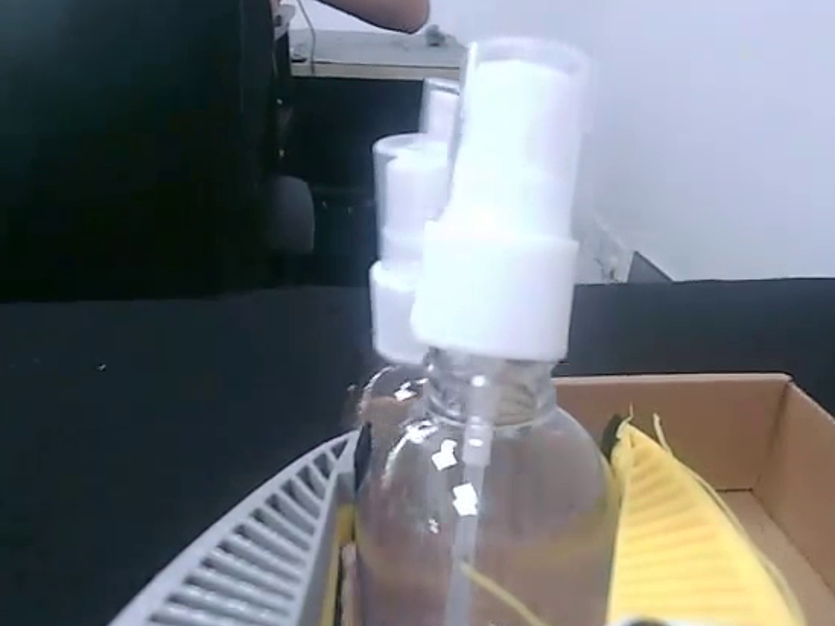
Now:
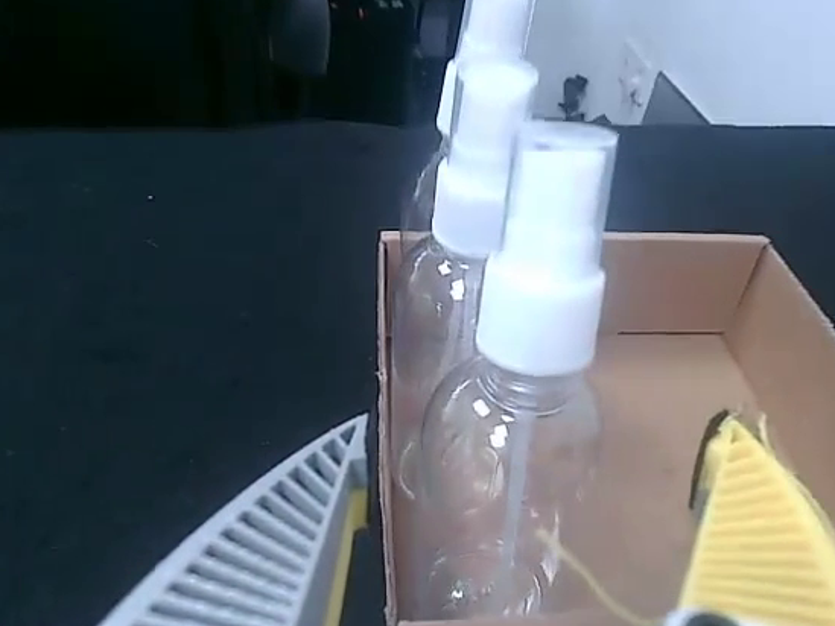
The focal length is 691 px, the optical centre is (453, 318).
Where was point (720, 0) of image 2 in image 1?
[685, 185]
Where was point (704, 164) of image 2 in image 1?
[696, 318]
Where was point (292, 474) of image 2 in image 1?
on the gripper
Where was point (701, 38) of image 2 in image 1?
[671, 219]
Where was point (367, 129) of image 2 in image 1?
[343, 292]
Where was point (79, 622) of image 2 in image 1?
out of view
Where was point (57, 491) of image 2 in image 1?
out of view
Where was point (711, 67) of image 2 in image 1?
[683, 244]
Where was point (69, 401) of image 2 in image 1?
out of view
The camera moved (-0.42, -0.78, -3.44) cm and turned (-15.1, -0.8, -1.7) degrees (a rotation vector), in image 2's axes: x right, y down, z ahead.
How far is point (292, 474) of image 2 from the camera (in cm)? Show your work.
Match in image 1: it moves with the camera, so can't triangulate
Depth by eye ≈ 10.8 cm
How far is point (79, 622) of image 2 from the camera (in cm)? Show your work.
Match in image 1: out of view, so can't triangulate
Depth by eye ≈ 19.5 cm
